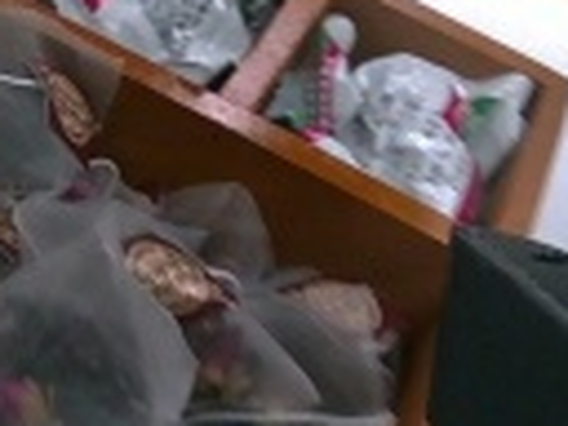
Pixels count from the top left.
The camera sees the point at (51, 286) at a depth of six inches.
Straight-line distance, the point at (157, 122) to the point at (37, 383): three inches.
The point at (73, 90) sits eight inches from the camera.
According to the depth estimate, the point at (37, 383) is six inches from the camera.
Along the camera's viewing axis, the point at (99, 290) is six inches out.
